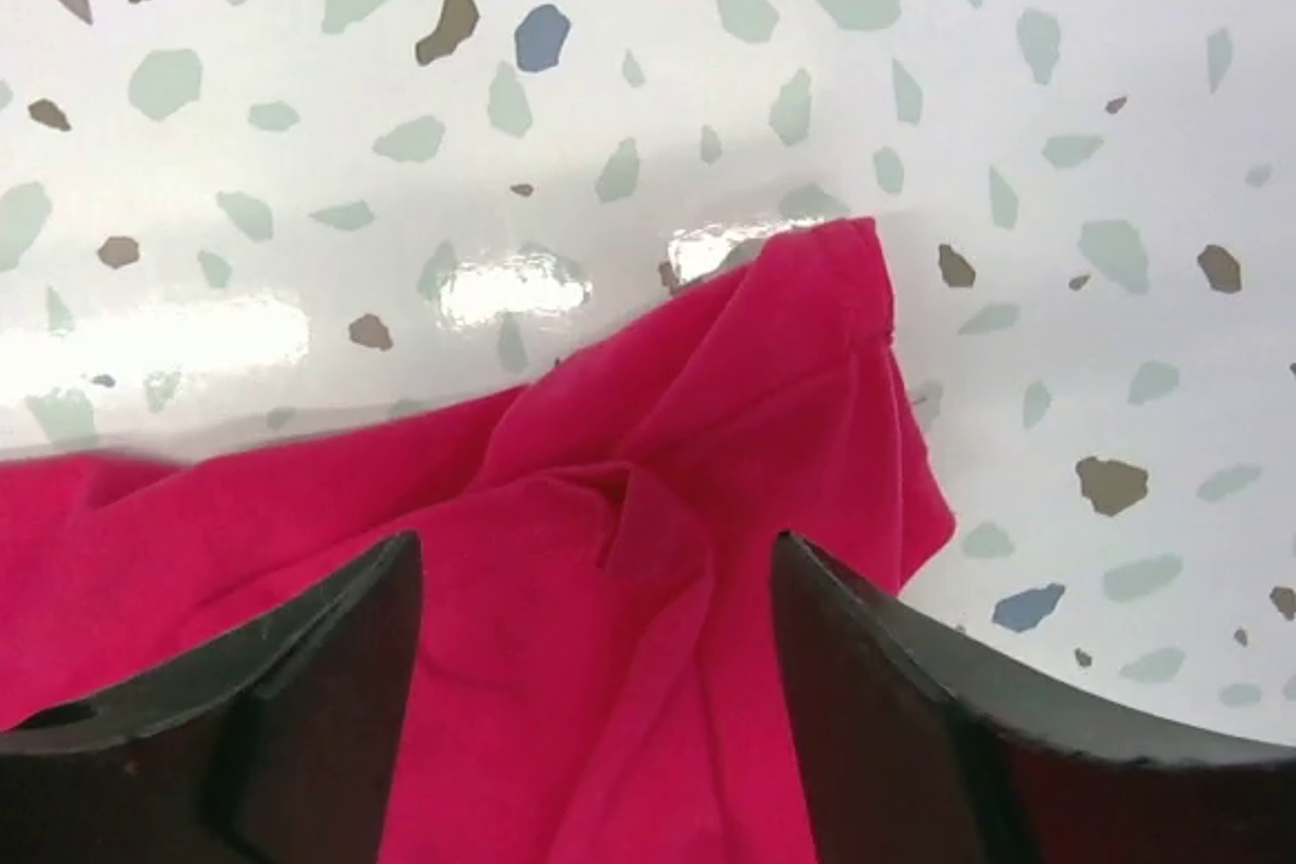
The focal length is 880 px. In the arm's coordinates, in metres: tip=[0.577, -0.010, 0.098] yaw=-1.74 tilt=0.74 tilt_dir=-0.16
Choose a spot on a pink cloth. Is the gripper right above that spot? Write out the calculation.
Pink cloth: at (600, 813)
Going straight down, the gripper lands at: (597, 493)
Gap right in the picture: about 0.000 m
Gap up in the picture: about -0.080 m
Picture right, in the arm's axes = (cos(yaw), sin(yaw)) = (cos(-1.74), sin(-1.74)) = (-0.168, -0.986)
Picture up, in the arm's axes = (-sin(yaw), cos(yaw)) = (0.986, -0.168)
Move = gap right * picture right + gap up * picture up = 0.000 * (-0.168, -0.986) + (-0.080) * (0.986, -0.168) = (-0.079, 0.013) m
Goal = tip + move = (0.577, -0.010) + (-0.079, 0.013) = (0.498, 0.003) m
Distance to move = sqrt((-0.079)^2 + 0.013^2) = 0.080 m
Lined up (within 0.02 m)? 0.080 >= 0.02, so no
